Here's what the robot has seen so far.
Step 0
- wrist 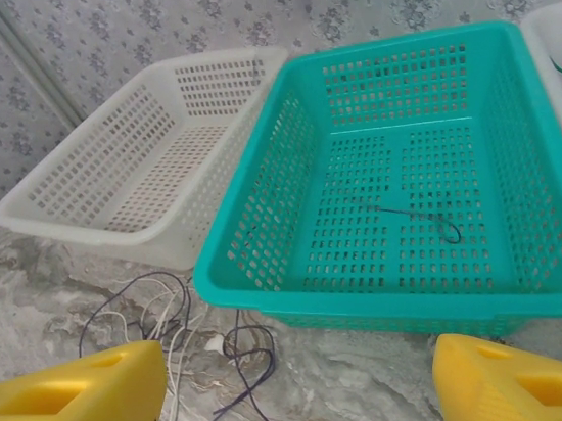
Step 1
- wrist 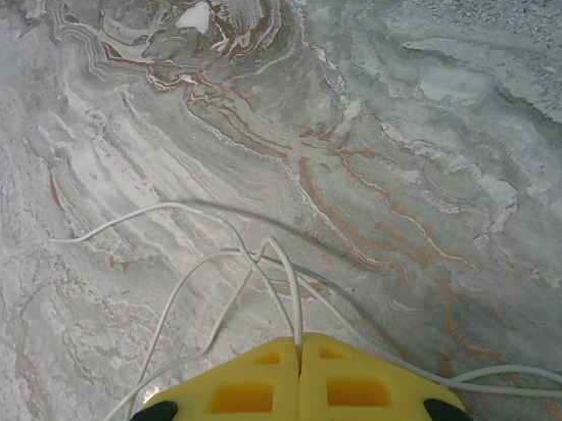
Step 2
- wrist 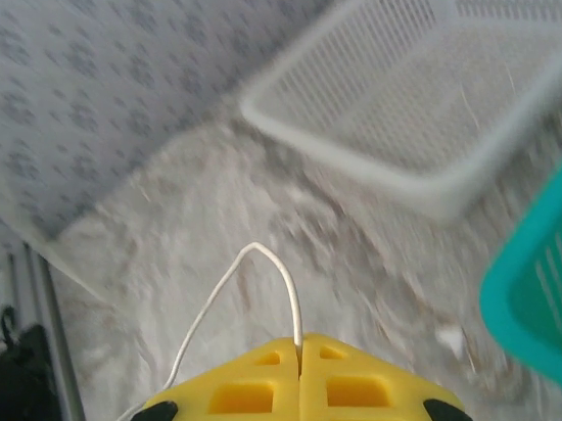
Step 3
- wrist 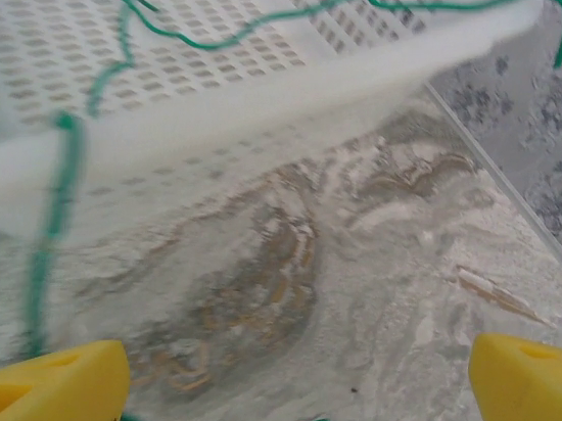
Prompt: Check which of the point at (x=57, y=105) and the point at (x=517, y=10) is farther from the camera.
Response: point at (x=57, y=105)

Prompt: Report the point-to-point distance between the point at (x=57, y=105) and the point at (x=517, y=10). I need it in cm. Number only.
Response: 22.0

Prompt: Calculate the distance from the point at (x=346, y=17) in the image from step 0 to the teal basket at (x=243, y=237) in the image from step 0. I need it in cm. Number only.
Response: 37.1

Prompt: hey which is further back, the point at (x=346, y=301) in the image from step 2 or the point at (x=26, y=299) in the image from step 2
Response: point at (x=26, y=299) in the image from step 2

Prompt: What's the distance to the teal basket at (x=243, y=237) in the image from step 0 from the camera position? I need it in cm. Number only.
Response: 34.3

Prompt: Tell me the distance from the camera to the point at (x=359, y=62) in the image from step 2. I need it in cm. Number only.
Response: 46.6

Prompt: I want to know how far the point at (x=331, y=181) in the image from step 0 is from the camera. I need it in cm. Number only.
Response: 47.1

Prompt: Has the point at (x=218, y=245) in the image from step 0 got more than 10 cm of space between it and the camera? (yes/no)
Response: yes

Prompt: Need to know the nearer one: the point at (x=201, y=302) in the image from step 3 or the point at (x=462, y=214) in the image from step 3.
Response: point at (x=201, y=302) in the image from step 3

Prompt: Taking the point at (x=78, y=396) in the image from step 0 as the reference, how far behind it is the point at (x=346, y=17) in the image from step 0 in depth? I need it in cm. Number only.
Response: 47.3

